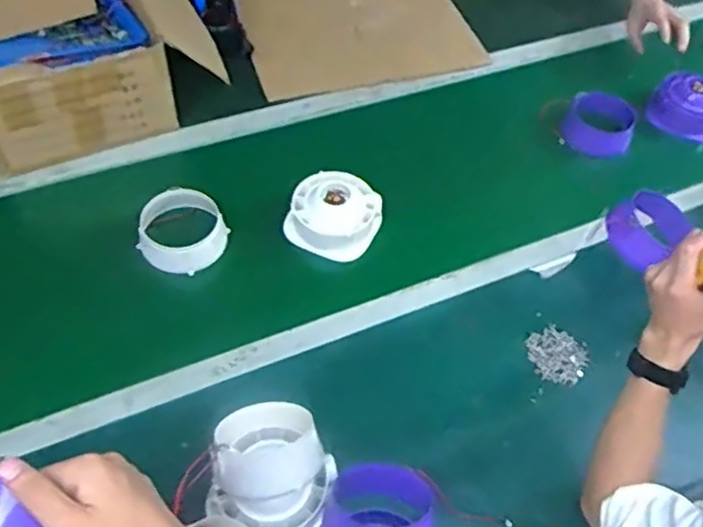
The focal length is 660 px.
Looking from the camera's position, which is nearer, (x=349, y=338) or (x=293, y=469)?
(x=293, y=469)

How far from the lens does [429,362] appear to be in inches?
34.94

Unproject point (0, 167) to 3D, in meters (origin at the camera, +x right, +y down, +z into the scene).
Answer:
(-0.543, -0.148, 1.044)

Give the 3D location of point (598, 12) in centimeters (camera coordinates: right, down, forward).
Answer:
(54.5, -55.2, 144.0)

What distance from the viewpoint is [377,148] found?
3.824 feet

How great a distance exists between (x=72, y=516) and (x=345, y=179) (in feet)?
2.28

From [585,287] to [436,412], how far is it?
0.32 metres

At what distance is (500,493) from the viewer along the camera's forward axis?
2.619 ft

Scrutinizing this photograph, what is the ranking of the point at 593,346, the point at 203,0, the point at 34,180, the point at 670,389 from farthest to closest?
1. the point at 203,0
2. the point at 34,180
3. the point at 593,346
4. the point at 670,389

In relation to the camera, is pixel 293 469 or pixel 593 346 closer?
pixel 293 469

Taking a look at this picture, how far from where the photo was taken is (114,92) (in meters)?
1.02

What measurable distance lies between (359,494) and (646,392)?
13.33 inches

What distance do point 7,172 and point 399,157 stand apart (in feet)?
2.10

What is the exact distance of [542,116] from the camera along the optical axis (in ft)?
4.12

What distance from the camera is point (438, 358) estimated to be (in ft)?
2.93

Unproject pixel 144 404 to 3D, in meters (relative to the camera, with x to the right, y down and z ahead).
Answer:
(-0.260, 0.178, 0.835)

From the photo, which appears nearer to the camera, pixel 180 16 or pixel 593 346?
pixel 593 346

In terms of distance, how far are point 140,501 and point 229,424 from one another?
323 millimetres

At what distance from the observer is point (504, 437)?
83.6cm

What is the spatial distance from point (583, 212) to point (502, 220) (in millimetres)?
182

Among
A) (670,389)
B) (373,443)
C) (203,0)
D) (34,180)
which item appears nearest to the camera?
(670,389)

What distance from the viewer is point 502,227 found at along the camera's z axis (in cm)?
118.5

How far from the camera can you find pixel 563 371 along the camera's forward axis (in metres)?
0.90
